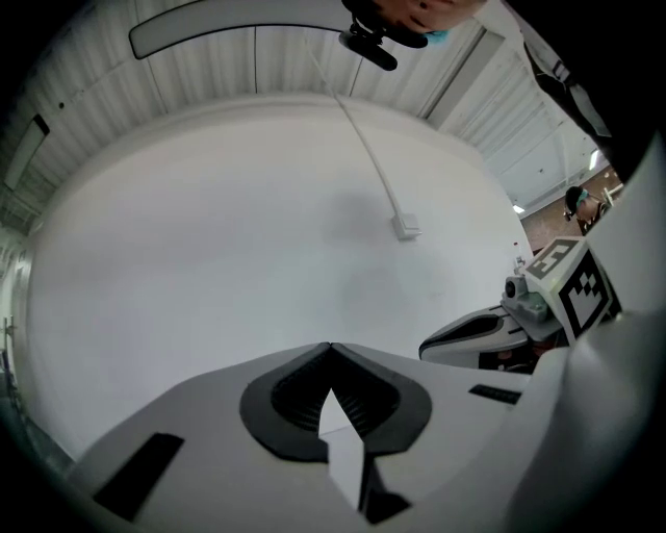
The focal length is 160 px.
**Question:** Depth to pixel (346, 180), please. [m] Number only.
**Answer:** 0.552

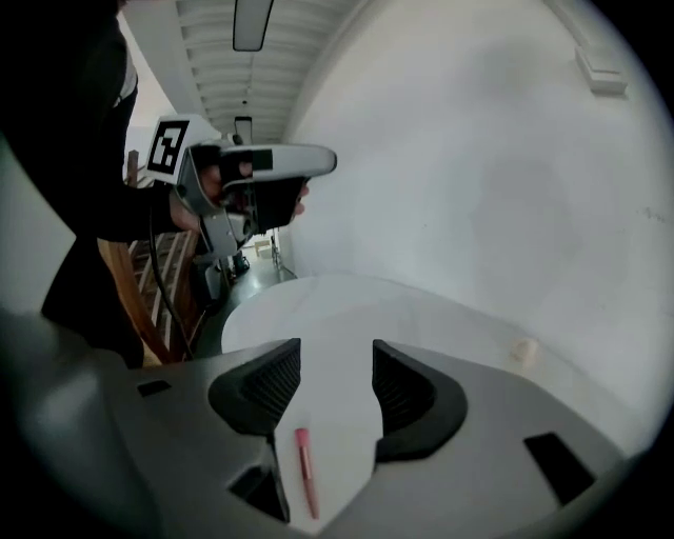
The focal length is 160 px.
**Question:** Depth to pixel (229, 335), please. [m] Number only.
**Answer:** 0.357

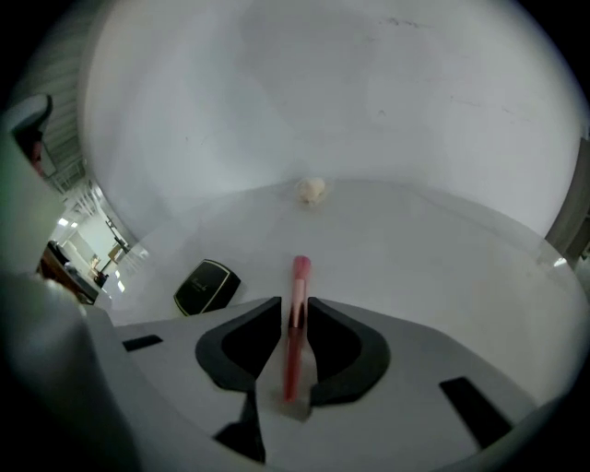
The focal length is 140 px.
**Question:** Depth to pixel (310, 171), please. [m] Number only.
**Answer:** 0.311

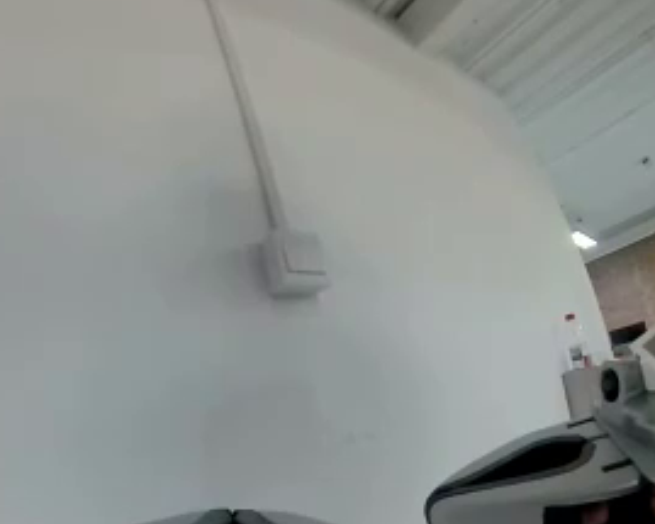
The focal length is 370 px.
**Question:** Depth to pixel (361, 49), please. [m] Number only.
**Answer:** 1.164

